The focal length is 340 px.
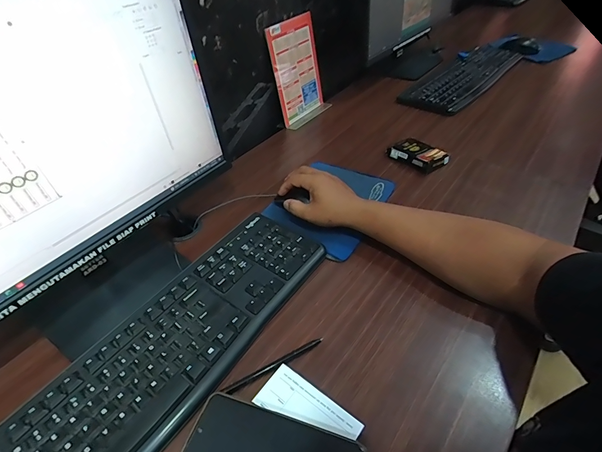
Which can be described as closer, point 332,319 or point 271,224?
point 332,319

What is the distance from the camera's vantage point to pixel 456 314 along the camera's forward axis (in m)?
0.426

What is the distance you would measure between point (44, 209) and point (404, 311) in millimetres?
437

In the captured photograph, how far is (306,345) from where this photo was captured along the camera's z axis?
403 millimetres

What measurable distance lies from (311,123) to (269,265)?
0.484m

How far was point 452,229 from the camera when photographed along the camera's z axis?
1.412 ft

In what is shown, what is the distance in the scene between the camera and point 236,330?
41.3 centimetres

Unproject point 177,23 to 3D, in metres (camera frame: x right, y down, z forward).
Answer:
(-0.153, -0.251, 0.424)

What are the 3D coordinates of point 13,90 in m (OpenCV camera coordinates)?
(-0.273, -0.129, 0.324)

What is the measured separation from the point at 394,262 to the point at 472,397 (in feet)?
0.633

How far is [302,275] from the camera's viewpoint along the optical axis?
1.554 ft

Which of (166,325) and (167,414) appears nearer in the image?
(167,414)

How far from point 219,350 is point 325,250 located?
0.663 ft

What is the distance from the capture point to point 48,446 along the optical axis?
0.334m

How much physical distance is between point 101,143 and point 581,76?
54.70 inches

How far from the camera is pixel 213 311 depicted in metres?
0.429

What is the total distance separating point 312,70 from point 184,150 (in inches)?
18.27

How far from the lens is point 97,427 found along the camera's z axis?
343 millimetres

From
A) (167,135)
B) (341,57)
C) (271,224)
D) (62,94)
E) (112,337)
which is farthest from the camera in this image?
(341,57)

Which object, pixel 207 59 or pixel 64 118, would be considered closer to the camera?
pixel 64 118

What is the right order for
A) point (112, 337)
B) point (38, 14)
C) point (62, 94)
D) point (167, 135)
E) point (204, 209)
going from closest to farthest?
1. point (38, 14)
2. point (62, 94)
3. point (112, 337)
4. point (167, 135)
5. point (204, 209)

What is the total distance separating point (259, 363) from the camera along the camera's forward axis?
1.285 ft

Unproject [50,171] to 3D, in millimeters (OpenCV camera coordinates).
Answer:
(-273, -59, 373)
